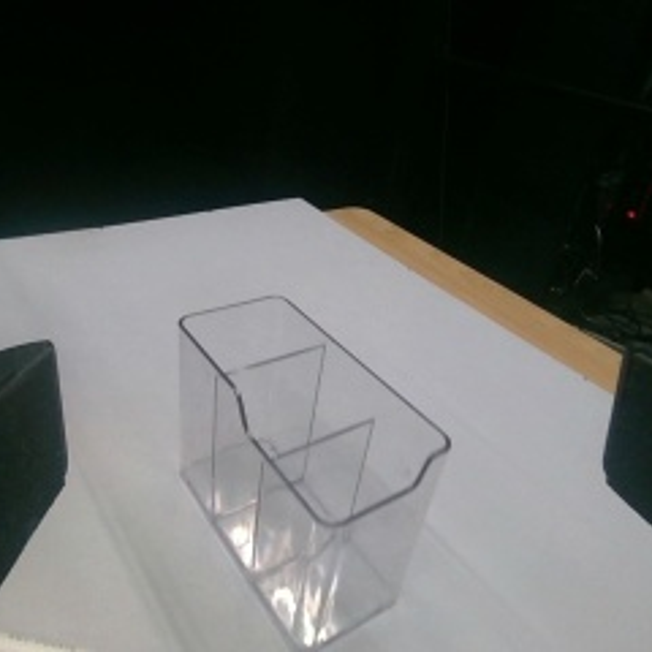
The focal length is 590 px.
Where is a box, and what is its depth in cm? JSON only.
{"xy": [313, 455], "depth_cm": 25.5}
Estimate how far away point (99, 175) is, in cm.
78.8
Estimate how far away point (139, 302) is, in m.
0.493
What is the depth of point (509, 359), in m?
0.474
